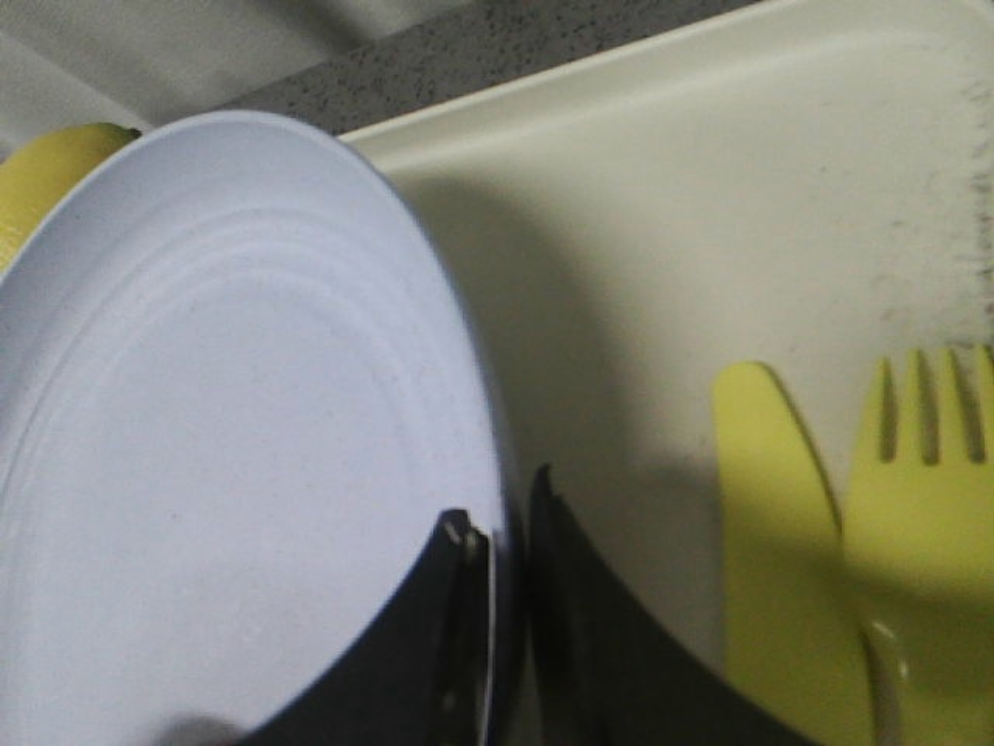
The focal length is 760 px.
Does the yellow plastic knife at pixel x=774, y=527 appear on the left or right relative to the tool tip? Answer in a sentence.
The yellow plastic knife at pixel x=774, y=527 lies to the gripper's right.
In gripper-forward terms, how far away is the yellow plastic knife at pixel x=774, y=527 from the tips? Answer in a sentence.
Ignoring sideways offset, the yellow plastic knife at pixel x=774, y=527 is ahead of the fingertips along the gripper's axis by 1.5 centimeters.
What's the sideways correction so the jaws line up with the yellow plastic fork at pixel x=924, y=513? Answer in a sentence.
The lateral move that lines the hand up with the yellow plastic fork at pixel x=924, y=513 is 6.2 centimeters to the right.
